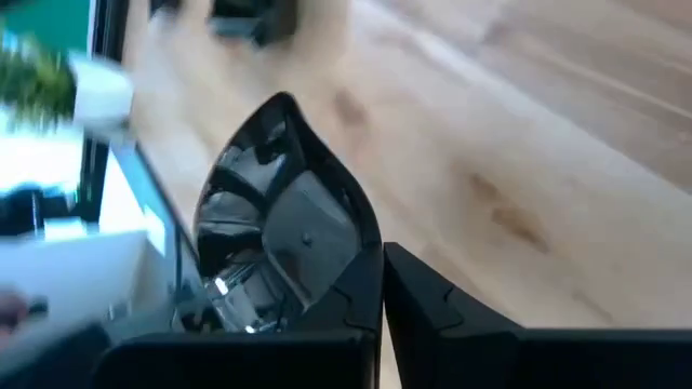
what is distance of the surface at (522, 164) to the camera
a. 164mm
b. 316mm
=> a
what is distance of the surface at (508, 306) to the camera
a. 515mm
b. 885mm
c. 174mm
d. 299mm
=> c
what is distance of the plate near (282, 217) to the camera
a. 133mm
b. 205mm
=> a
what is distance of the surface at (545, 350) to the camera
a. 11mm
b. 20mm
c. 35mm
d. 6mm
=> c
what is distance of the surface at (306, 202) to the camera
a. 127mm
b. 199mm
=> a
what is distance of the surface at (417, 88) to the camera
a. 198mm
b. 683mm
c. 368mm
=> a
